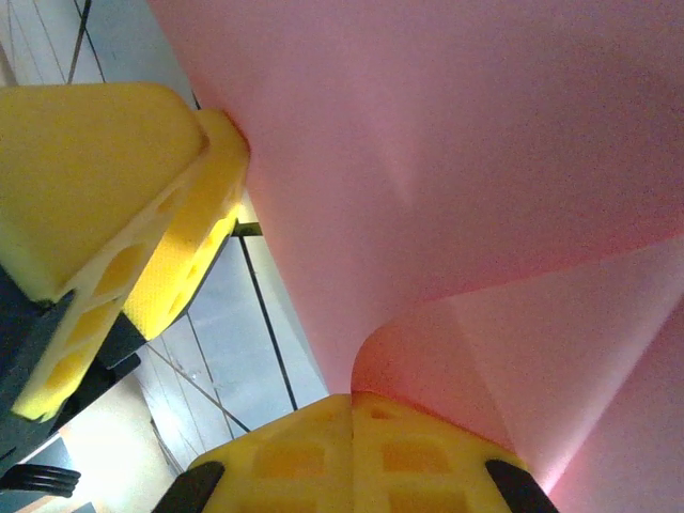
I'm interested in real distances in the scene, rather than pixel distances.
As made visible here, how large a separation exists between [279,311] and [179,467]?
53.2cm

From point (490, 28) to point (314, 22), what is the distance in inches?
1.37

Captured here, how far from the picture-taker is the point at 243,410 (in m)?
0.20

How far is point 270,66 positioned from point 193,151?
0.089 feet

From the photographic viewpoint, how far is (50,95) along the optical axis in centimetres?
6.4

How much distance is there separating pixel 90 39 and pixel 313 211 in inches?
6.63

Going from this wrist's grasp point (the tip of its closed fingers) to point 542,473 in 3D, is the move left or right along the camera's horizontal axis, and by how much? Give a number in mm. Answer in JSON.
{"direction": "right", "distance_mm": 30}

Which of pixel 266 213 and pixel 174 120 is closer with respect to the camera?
pixel 174 120

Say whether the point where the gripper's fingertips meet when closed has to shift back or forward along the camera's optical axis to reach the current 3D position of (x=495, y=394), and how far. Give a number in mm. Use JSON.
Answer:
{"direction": "back", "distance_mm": 23}

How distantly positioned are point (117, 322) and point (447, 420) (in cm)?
9.0

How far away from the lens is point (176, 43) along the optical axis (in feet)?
0.39

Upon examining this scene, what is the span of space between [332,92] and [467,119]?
29 millimetres

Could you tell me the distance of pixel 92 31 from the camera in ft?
0.60

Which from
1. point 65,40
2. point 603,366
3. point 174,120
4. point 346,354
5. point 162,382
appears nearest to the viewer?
point 603,366

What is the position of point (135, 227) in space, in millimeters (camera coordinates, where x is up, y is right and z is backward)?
(6, -34, -69)

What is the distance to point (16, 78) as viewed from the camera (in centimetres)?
48.1

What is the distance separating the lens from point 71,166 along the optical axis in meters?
0.06

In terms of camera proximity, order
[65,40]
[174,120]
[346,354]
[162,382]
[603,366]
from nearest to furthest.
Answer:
1. [603,366]
2. [174,120]
3. [346,354]
4. [65,40]
5. [162,382]

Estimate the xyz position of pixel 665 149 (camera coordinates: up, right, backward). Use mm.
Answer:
(11, 32, -41)

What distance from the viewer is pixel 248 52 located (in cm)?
9.2

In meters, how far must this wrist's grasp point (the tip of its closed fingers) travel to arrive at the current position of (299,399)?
0.05

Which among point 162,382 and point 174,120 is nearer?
point 174,120

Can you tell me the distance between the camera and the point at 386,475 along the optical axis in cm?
6.0

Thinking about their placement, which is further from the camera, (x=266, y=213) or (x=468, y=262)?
(x=266, y=213)

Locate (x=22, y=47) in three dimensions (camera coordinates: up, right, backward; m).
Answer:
(0.184, -0.275, -0.362)

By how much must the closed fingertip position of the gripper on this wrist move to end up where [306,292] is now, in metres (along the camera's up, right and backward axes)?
(0.026, -0.011, -0.017)

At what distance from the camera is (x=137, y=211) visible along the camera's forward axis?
0.220 feet
